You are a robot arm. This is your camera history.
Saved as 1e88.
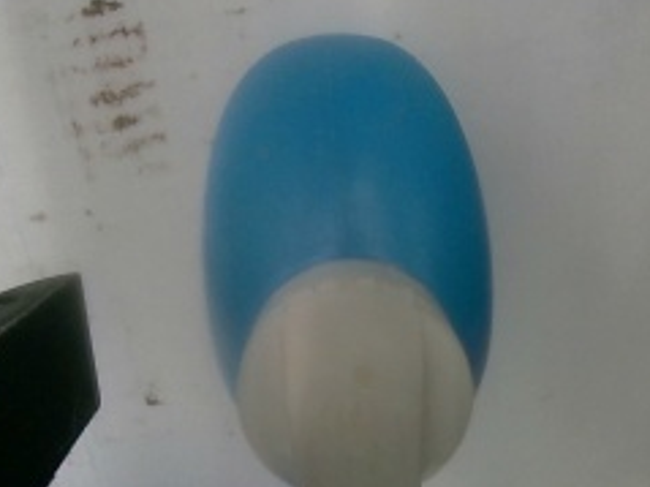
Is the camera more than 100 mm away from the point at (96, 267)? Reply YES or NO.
YES
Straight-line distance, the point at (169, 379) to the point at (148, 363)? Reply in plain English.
Straight-line distance, the point at (169, 379) to the point at (148, 363): 13 mm.
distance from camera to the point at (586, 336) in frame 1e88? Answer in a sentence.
The camera is separated from the point at (586, 336) in frame 1e88 by 280 mm.
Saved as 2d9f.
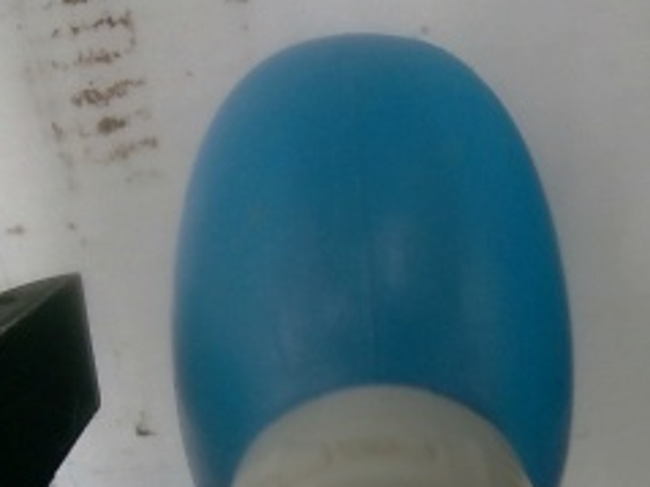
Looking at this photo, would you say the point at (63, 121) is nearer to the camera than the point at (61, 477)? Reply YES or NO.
YES
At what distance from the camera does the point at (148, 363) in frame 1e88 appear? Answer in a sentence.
The depth of the point at (148, 363) in frame 1e88 is 286 mm.
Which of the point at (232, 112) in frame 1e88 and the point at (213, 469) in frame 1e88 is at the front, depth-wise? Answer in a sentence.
When the point at (232, 112) in frame 1e88 and the point at (213, 469) in frame 1e88 are compared by distance to the camera, the closer is the point at (232, 112) in frame 1e88.
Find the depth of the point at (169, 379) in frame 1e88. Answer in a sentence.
Seen from the camera, the point at (169, 379) in frame 1e88 lies at a depth of 288 mm.
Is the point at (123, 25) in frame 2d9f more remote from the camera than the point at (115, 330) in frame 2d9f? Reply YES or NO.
NO
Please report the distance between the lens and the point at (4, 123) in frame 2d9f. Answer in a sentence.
Looking through the camera, the point at (4, 123) in frame 2d9f is about 225 mm away.
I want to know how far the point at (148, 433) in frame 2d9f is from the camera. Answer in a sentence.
The distance between the camera and the point at (148, 433) in frame 2d9f comes out to 264 mm.
